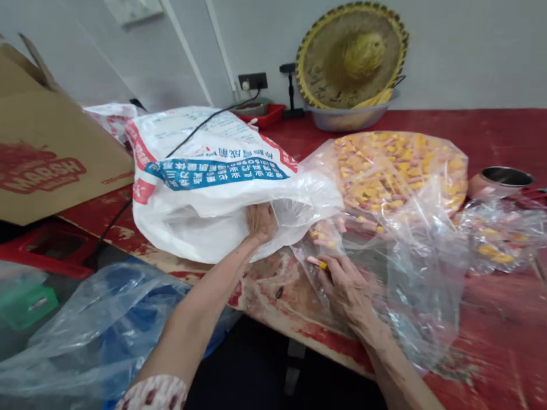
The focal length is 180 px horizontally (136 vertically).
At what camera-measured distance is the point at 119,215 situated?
0.56 metres

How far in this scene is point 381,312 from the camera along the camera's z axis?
1.043ft

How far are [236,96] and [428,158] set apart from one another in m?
1.12

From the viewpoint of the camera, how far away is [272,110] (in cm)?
91.1

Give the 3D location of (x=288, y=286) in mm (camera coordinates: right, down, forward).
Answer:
(31, 222, 364)

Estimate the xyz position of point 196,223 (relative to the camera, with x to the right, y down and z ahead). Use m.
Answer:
(-0.215, 0.070, 0.483)

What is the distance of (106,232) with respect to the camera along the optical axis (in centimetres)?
52.9

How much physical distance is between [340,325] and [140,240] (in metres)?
0.57

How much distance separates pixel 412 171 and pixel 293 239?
0.38m

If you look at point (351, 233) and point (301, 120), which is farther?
point (301, 120)

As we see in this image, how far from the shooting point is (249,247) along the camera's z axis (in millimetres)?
364

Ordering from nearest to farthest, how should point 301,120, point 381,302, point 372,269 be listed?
point 381,302 → point 372,269 → point 301,120

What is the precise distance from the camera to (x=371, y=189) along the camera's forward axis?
1.597ft

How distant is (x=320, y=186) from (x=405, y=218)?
0.19 meters

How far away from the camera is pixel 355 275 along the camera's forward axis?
32.0cm

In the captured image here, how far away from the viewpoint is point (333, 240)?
40.7 centimetres

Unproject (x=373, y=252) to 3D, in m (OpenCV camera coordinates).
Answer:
(0.210, 0.134, 0.388)

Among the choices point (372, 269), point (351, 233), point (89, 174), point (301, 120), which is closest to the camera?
point (372, 269)

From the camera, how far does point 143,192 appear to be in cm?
39.9

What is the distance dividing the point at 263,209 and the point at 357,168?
1.024 feet

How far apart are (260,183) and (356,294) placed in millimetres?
324

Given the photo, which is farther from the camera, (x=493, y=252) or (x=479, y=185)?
(x=479, y=185)
